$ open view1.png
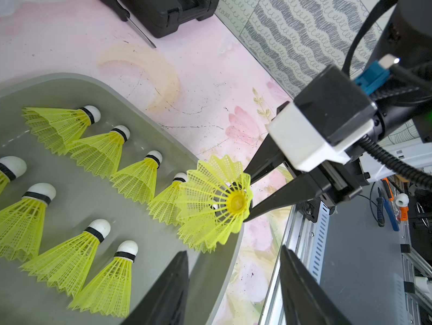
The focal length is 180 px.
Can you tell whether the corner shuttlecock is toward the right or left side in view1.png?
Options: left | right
left
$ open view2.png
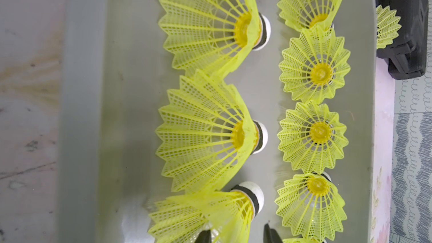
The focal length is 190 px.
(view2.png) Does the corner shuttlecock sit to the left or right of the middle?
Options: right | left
right
